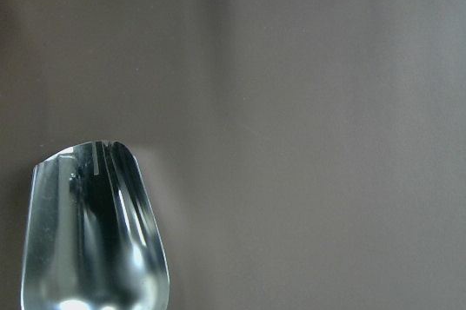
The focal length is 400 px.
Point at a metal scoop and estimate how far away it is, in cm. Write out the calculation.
Position in the image: (96, 283)
Edge pixels: (24, 247), (162, 247)
Span in the image = 162 − 24 = 138 px
Real span ≈ 8.8 cm
Depth = focal length × real span ÷ span in the image = 400 × 8.8 ÷ 138 = 25.5 cm
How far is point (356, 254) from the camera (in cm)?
30.5
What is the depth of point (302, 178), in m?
0.30
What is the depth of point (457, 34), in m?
0.29
